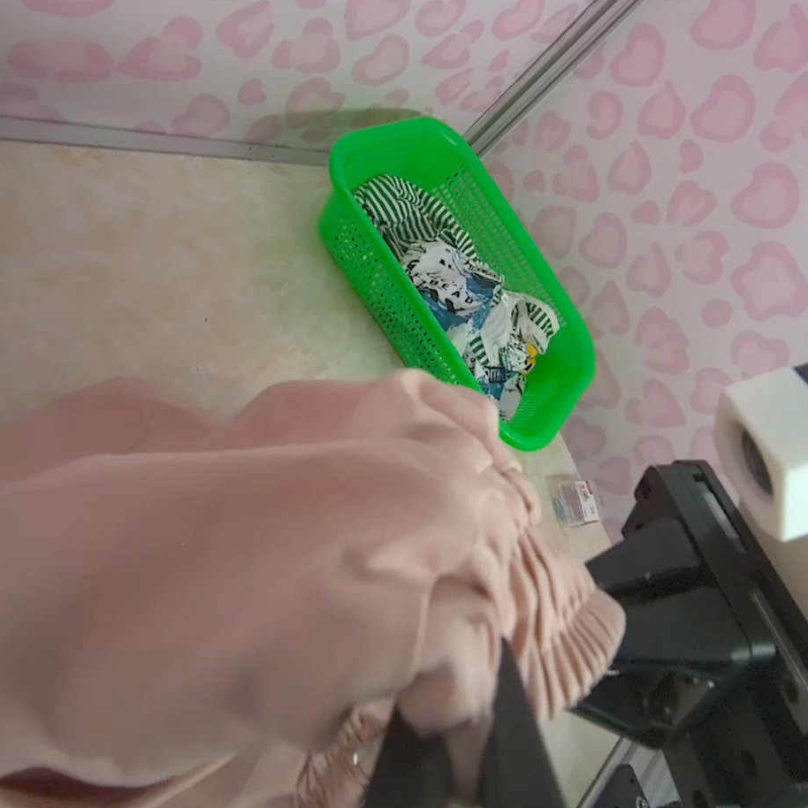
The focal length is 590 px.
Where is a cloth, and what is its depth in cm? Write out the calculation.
Pixel: (499, 325)
Edges: (404, 180), (530, 369)
Span in the image = sqrt((530 - 404)^2 + (369 - 180)^2) = 227 px
Actual span: about 26.9 cm
Depth = focal length * actual span / span in the image = 590 * 26.9 / 227 = 69.9 cm
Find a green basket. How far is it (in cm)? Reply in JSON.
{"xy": [417, 148], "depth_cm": 74.2}
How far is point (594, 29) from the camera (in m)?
0.752
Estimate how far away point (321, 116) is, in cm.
70.2
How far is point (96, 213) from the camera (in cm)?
50.7
